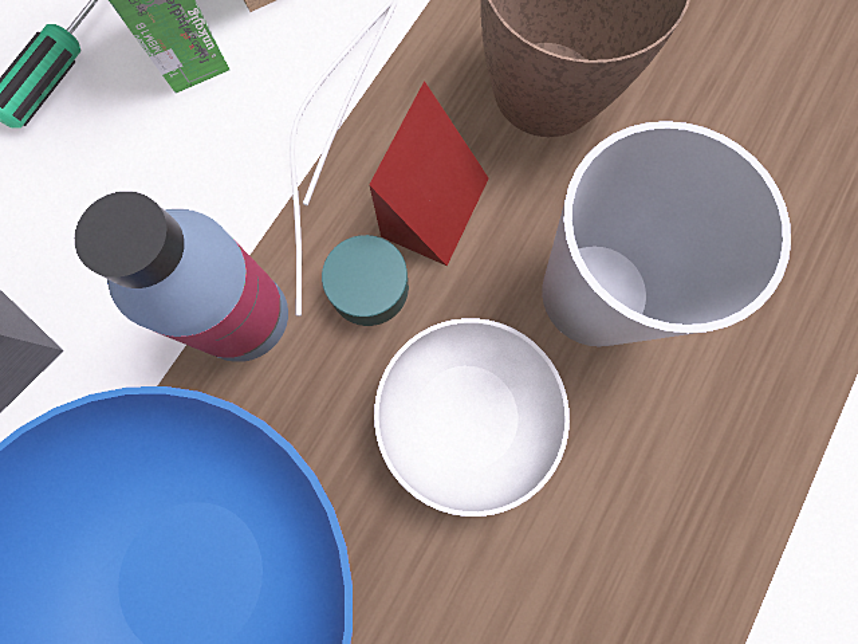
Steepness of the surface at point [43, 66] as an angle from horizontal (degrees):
53 degrees
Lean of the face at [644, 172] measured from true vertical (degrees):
7 degrees
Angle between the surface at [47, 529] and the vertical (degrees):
43 degrees
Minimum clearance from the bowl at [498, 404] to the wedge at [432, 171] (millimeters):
44 mm
